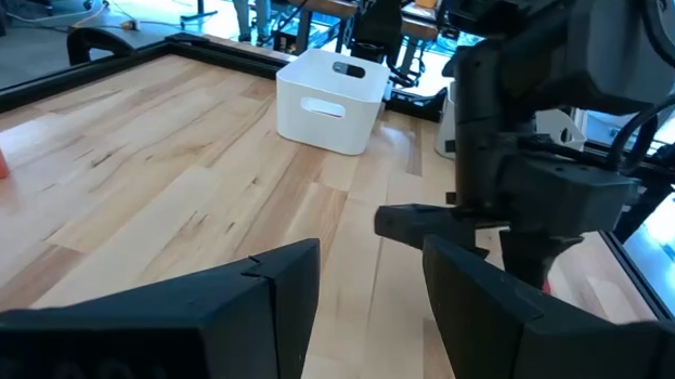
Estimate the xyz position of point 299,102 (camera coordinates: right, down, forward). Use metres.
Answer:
(-0.049, -0.112, 0.450)

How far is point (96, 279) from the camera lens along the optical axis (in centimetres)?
25.7

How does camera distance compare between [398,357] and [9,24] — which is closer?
[398,357]

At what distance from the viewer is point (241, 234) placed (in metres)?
0.323

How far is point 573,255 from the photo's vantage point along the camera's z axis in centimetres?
39.6

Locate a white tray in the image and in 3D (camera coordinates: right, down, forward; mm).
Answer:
[330,96], at (-8, -115, 437)

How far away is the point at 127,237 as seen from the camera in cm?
29.3

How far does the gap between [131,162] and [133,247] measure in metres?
0.128

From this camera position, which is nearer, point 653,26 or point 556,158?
point 653,26

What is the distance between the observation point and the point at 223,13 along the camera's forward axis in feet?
12.837

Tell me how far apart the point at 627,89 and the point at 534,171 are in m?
0.061

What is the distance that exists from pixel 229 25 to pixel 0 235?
151.28 inches

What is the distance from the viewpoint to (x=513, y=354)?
0.194ft

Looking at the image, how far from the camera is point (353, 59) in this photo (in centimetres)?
60.2

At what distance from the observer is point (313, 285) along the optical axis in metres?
0.092

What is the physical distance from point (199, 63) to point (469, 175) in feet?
1.913

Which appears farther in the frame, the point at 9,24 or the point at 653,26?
the point at 9,24

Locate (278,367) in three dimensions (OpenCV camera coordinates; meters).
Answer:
(-0.011, 0.032, 0.063)
